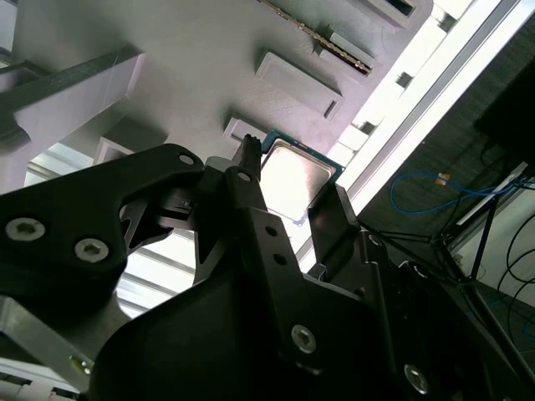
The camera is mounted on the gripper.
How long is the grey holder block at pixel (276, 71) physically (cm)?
5.9

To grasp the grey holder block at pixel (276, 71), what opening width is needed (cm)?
1.7

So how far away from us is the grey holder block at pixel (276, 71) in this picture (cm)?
20.8

